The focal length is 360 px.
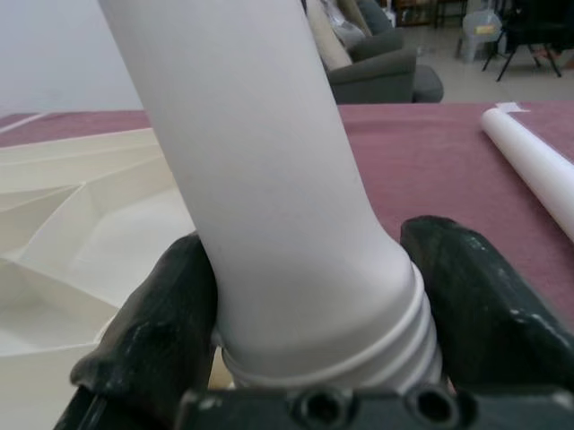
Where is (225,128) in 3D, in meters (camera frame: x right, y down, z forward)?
(-0.011, -0.014, 0.063)

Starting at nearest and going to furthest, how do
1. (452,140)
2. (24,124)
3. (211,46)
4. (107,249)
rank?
(211,46) < (107,249) < (452,140) < (24,124)

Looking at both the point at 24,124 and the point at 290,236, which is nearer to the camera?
the point at 290,236

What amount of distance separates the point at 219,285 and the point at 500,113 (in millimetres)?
395

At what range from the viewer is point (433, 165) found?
13.46 inches

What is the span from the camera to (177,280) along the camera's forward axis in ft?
0.222

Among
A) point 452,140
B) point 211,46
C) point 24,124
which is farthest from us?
point 24,124

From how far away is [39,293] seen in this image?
230mm

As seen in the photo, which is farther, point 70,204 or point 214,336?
point 70,204

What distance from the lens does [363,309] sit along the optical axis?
64mm

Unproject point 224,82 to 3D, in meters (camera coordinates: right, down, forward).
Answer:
(-0.011, -0.022, 0.062)

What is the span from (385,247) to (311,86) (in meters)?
0.033

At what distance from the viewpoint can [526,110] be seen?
432mm

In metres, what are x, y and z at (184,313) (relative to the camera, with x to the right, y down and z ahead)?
(-0.018, 0.018, 0.063)

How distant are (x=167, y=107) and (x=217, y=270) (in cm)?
3.3

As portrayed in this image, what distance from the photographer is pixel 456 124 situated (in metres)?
0.424

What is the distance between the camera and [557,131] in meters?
0.363

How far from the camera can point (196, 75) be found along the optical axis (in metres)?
0.062

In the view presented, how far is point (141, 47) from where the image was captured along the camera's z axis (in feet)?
0.210

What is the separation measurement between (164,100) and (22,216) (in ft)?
1.011

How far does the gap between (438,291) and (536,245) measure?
0.201 metres

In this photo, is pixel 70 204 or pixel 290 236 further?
pixel 70 204

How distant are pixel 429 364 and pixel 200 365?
0.042 m
